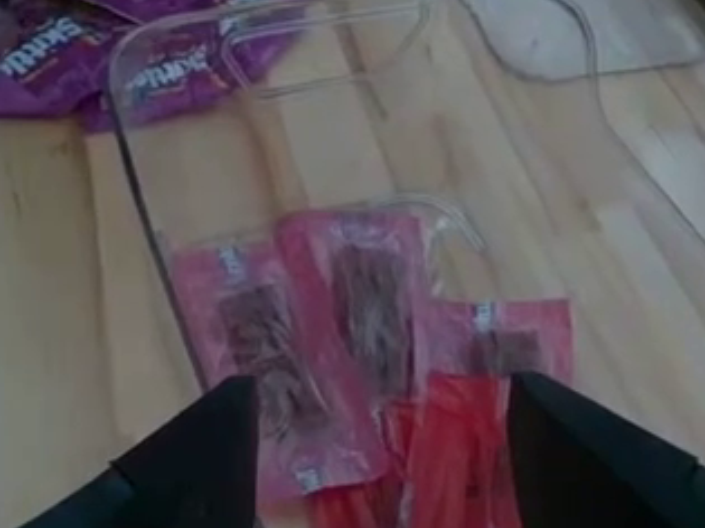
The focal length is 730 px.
How much is the distance from the spot at (x=59, y=7) to the spot at (x=63, y=415)? I need it in centimetres. Return JSON.
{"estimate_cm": 22}
In the actual world, the spot at (x=213, y=236) is how far from the spot at (x=97, y=153)? I need it in centimetres. Return JSON.
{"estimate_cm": 7}
Hey, which is nearer the camera, the spot at (x=59, y=7) or the spot at (x=356, y=260)? Return JSON.
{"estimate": "spot at (x=356, y=260)"}
Which object has the greater depth, the spot at (x=54, y=334) or the spot at (x=97, y=153)? Return JSON.
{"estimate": "spot at (x=97, y=153)"}
Could you work out the distance between the spot at (x=54, y=334) and the spot at (x=356, y=260)? I need it in centimetres. Return JSON.
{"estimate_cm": 12}
